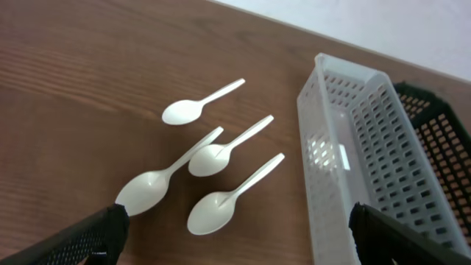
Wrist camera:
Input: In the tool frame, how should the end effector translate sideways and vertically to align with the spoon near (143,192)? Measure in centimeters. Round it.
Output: left by 10 cm and down by 9 cm
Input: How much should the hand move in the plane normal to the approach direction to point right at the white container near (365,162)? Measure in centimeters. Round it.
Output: right by 20 cm and down by 13 cm
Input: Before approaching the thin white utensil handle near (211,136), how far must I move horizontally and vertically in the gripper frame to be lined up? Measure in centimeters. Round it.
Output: left by 3 cm and down by 7 cm
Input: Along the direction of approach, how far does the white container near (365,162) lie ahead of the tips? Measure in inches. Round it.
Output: 10 in
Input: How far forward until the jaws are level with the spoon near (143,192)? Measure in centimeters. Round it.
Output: 13 cm
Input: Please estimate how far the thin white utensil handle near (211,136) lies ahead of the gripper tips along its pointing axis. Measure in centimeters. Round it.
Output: 22 cm
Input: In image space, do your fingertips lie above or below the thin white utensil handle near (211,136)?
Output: below
